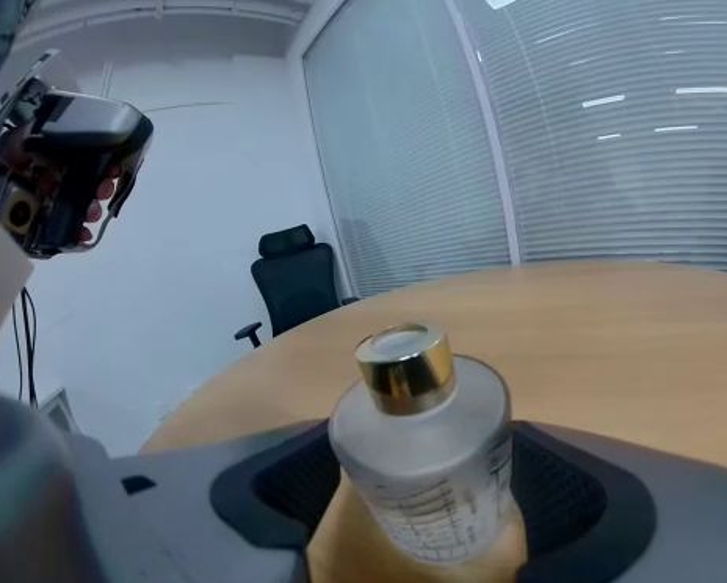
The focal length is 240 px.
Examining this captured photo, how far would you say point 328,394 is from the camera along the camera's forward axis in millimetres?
241

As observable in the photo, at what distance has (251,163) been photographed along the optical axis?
1.46m

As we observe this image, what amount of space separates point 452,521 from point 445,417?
40 mm

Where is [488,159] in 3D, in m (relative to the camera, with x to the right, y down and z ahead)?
(0.395, -0.455, 0.662)

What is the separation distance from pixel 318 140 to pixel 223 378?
1505mm

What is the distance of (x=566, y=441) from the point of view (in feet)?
0.16

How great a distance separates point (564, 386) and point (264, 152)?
6.215 feet

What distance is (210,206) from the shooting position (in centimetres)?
136.6

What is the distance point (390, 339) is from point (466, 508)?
0.211ft

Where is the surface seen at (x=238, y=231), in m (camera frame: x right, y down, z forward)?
(-0.790, -0.376, 1.454)

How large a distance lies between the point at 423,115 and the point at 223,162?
1.27 meters

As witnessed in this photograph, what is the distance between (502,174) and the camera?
0.63 m

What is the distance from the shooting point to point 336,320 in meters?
0.56

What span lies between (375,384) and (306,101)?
74.33 inches

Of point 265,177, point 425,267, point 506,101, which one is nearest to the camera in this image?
point 506,101

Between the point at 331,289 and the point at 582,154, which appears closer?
the point at 582,154

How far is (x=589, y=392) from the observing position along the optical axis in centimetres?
11.3

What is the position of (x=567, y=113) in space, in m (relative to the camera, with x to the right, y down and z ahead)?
(0.531, -0.517, 0.413)

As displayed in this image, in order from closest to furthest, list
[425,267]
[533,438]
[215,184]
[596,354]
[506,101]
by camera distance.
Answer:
[533,438] → [596,354] → [506,101] → [425,267] → [215,184]

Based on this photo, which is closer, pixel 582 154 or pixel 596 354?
pixel 596 354

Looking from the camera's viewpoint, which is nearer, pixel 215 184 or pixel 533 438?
pixel 533 438

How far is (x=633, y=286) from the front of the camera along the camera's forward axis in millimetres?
236

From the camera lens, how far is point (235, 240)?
1445 millimetres
